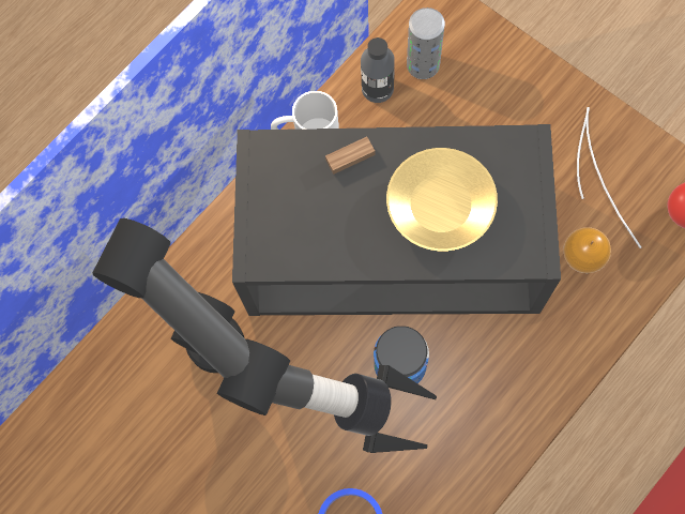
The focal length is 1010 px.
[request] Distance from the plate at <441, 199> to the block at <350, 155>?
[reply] 0.14 m
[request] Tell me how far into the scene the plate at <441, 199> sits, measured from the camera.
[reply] 1.36 m
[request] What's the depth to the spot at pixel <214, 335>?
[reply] 1.16 m
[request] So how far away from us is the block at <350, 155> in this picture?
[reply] 1.38 m
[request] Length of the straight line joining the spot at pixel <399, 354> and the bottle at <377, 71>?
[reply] 0.43 m
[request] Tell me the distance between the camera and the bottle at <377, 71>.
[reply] 1.52 m
